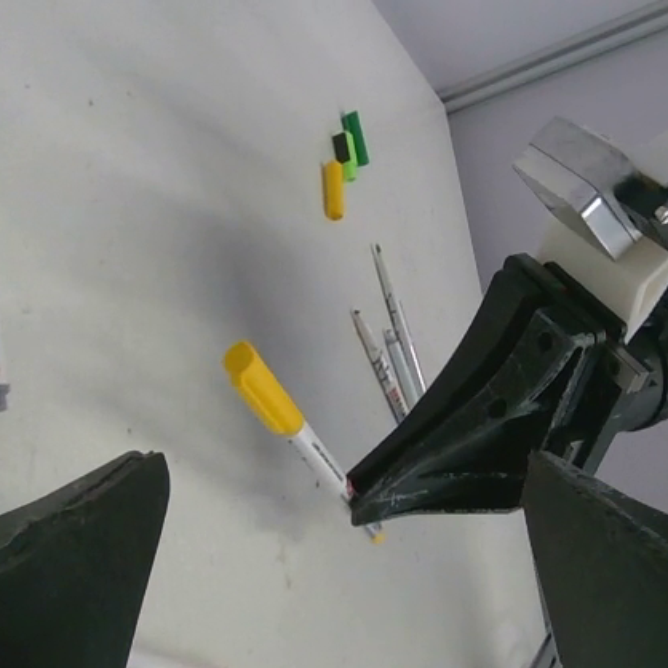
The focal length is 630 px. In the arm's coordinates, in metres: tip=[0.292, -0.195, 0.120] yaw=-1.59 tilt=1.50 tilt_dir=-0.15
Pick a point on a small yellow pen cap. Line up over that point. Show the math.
Small yellow pen cap: pixel (253, 379)
Spot straight below the gripper: (47, 528)
Offset right in the picture ≈ 0.016 m
Offset up in the picture ≈ 0.045 m
Picture right, in the arm's axes = (cos(yaw), sin(yaw)) = (cos(-1.59), sin(-1.59)) = (-0.019, -1.000)
Picture up, in the arm's axes = (-sin(yaw), cos(yaw)) = (1.000, -0.019)
Move = offset right * picture right + offset up * picture up = 0.016 * (-0.019, -1.000) + 0.045 * (1.000, -0.019) = (0.045, -0.017) m
Goal = tip + move = (0.292, -0.195) + (0.045, -0.017) = (0.337, -0.212) m
Distance to move = sqrt(0.045^2 + (-0.017)^2) = 0.048 m
Lined up before the move (within 0.02 m)? 0.048 >= 0.02, so no
